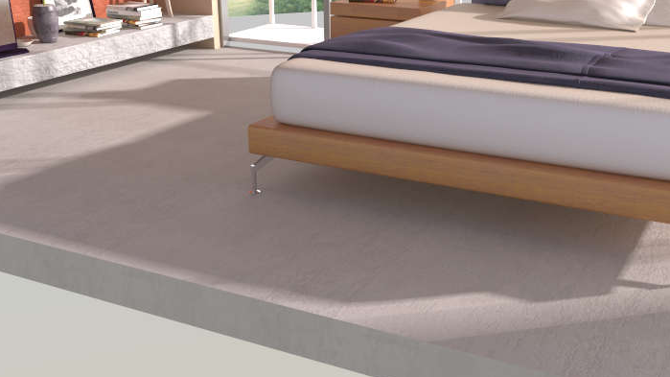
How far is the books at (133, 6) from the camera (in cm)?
630.8
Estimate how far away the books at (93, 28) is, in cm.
602.1
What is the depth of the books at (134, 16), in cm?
633.0
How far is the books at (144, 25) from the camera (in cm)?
635.6
